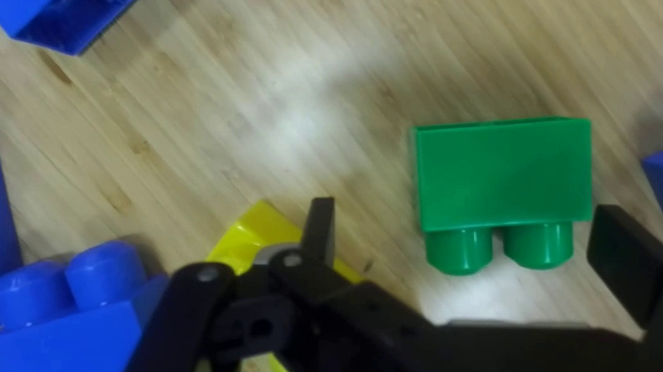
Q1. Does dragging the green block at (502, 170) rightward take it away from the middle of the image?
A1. yes

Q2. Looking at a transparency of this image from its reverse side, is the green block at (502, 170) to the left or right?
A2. left

